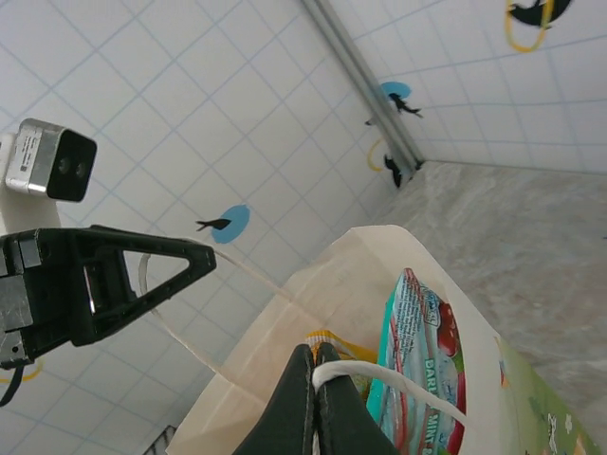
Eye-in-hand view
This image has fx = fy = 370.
Pixel x=275, y=400 lies at roughly 6.5 cm from the camera.
By my estimate, pixel x=87, y=28 is 51.3 cm from the camera.
Of pixel x=9, y=260 and pixel x=64, y=132, nearest the camera position is pixel x=9, y=260.
